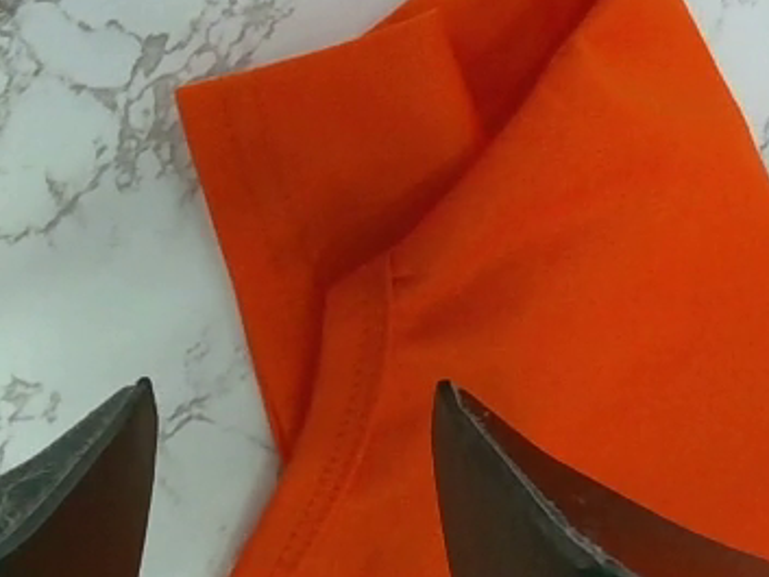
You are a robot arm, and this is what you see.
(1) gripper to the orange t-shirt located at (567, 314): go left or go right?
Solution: Right.
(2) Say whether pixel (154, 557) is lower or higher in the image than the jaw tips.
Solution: Lower.
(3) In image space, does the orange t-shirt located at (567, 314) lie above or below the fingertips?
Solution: Above.
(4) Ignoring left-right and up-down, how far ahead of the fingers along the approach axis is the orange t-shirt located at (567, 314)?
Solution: 0.046 metres.
